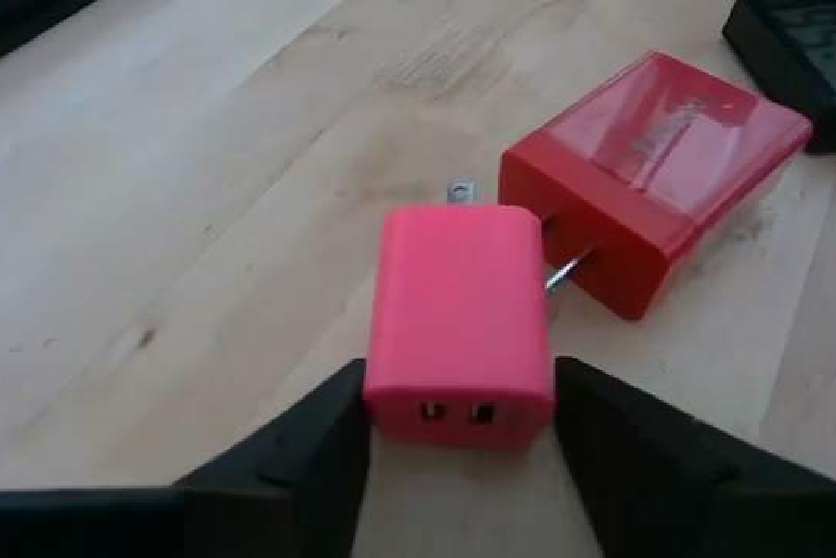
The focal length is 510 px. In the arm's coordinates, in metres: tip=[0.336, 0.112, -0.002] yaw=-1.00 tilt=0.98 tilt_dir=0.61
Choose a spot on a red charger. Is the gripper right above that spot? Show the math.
Red charger: at (652, 172)
Going straight down, the gripper lands at: (460, 375)
Gap right in the image ~ 0.043 m
Gap up in the image ~ 0.036 m
Image right, in the arm's axes = (cos(yaw), sin(yaw)) = (cos(-1.00), sin(-1.00)) = (0.540, -0.841)
Image up, in the arm's axes = (-sin(yaw), cos(yaw)) = (0.841, 0.540)
Move = gap right * image right + gap up * image up = 0.043 * (0.540, -0.841) + 0.036 * (0.841, 0.540) = (0.053, -0.017) m
Target = tip + move = (0.336, 0.112) + (0.053, -0.017) = (0.389, 0.095) m
Length of the move = sqrt(0.053**2 + (-0.017)**2) = 0.056 m
Lined up (within 0.02 m)? 0.056 >= 0.02, so no
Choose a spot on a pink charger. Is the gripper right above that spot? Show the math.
Pink charger: at (460, 327)
Going straight down, the gripper lands at: (460, 375)
Gap right in the image ~ -0.001 m
Gap up in the image ~ -0.003 m
Image right, in the arm's axes = (cos(yaw), sin(yaw)) = (cos(-1.00), sin(-1.00)) = (0.540, -0.841)
Image up, in the arm's axes = (-sin(yaw), cos(yaw)) = (0.841, 0.540)
Move = gap right * image right + gap up * image up = -0.001 * (0.540, -0.841) + (-0.003) * (0.841, 0.540) = (-0.003, -0.001) m
Target = tip + move = (0.336, 0.112) + (-0.003, -0.001) = (0.333, 0.111) m
Length of the move = sqrt((-0.003)**2 + (-0.001)**2) = 0.003 m
Lined up (within 0.02 m)? 0.003 < 0.02, so yes
